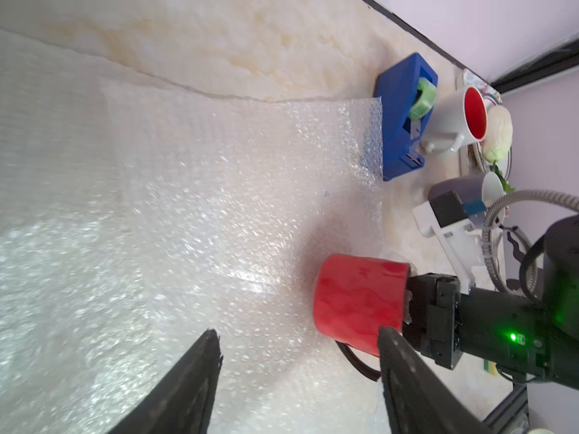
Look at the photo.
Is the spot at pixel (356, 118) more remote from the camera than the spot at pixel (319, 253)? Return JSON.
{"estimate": true}
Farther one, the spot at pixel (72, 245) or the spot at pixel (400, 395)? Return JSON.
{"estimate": "spot at pixel (72, 245)"}
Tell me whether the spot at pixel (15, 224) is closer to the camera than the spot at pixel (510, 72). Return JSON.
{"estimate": true}
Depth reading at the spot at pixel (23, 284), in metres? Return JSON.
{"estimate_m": 0.165}
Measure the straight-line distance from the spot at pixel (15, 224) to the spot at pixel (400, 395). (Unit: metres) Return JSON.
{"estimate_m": 0.239}
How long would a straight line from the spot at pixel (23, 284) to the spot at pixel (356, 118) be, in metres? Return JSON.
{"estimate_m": 0.370}
